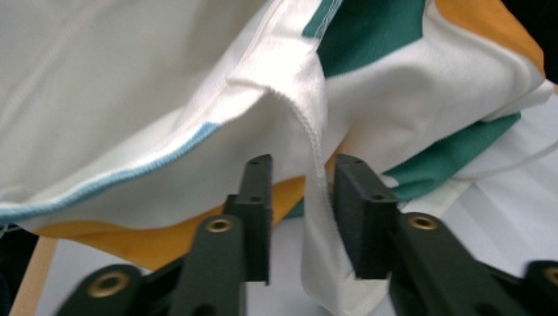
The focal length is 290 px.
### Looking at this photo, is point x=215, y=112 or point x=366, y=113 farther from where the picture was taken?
Point x=366, y=113

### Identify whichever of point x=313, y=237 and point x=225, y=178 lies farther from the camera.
Point x=225, y=178

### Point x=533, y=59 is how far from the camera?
Approx. 18.3 centimeters

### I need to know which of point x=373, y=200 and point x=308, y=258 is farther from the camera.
Point x=308, y=258

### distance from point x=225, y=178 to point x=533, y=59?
Approx. 20.9 centimeters

